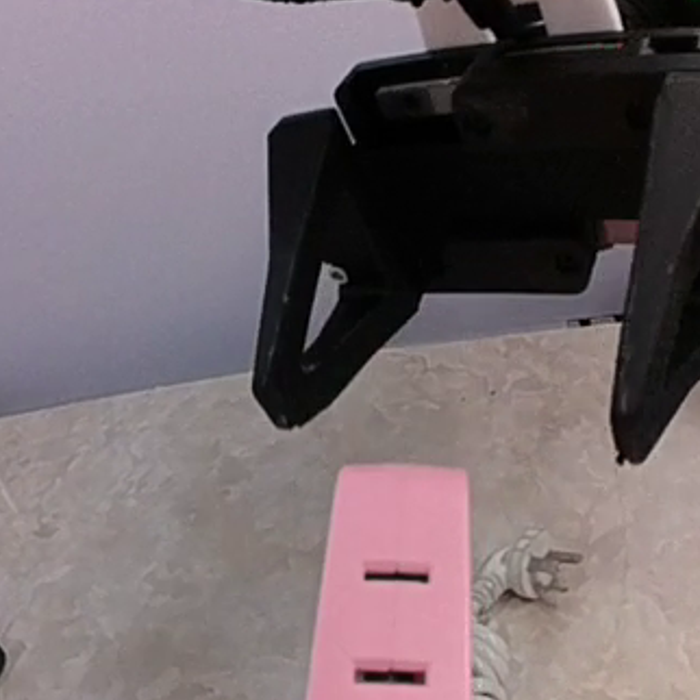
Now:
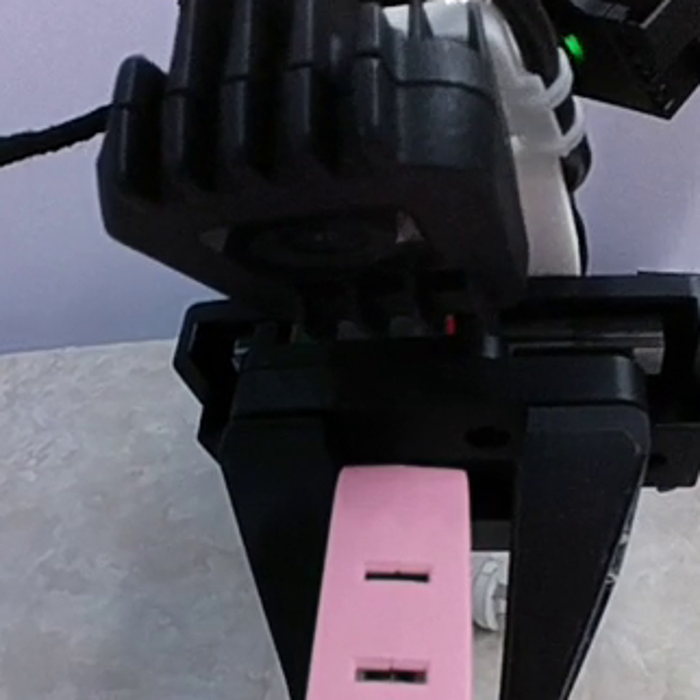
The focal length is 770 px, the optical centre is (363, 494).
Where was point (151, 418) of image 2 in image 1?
[234, 444]
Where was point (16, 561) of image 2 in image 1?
[124, 575]
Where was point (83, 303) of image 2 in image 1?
[167, 345]
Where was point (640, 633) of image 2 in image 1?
[663, 594]
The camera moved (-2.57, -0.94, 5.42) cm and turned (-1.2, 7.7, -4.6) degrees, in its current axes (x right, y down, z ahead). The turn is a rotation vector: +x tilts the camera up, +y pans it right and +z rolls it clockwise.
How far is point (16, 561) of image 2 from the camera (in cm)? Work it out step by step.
Same point in image 1: (124, 575)
Lens distortion: too large to triangulate
Estimated depth ~ 36.6 cm
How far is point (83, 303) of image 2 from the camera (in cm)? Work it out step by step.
Same point in image 1: (167, 345)
Lens distortion: too large to triangulate
Estimated depth ~ 61.2 cm
